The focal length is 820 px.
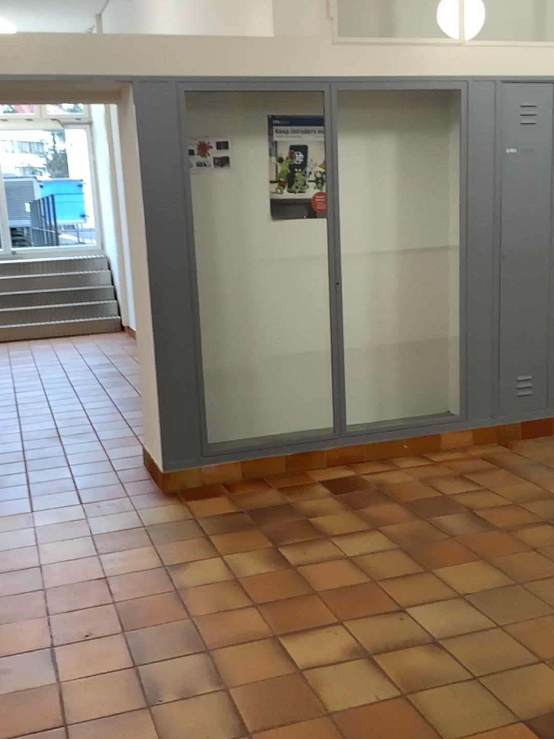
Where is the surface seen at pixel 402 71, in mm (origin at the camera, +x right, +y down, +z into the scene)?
(698, -1655, 4563)

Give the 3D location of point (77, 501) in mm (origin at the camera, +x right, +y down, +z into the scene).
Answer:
(-1064, 702, 4384)

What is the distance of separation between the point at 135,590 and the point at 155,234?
1.88m

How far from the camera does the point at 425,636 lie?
9.47 ft

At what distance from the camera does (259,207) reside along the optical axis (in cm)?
486

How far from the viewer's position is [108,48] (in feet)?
13.4

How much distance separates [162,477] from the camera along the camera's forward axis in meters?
4.61

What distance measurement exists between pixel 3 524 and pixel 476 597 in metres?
2.33

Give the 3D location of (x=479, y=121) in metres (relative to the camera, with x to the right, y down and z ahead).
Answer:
(1.21, -1.48, 4.91)

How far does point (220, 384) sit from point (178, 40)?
76.2 inches

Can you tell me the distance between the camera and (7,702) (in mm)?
2593

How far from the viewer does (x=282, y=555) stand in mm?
3633

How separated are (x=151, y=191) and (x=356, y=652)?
2550 millimetres

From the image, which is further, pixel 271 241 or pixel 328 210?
pixel 271 241

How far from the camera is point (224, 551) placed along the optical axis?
3696 millimetres

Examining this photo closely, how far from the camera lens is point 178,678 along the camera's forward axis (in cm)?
269

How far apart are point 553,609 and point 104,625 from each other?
5.43 ft

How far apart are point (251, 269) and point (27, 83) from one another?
1612mm

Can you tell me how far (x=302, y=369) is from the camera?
4.97m
